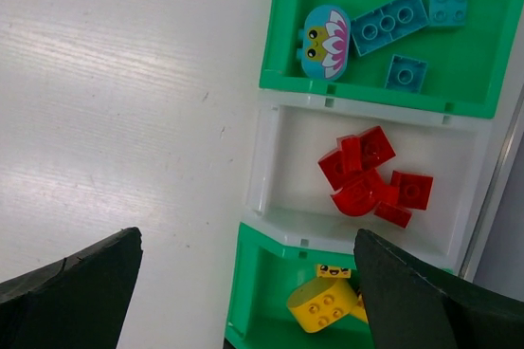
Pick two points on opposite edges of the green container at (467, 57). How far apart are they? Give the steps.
Actual span ≈ 18.2 cm
Edges: (271, 9), (512, 42)
Apparent span = sqrt((512 - 271)^2 + (42 - 9)^2) = 243 px
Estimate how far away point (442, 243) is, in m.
0.306
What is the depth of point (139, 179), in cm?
37.2
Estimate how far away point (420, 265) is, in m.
0.100
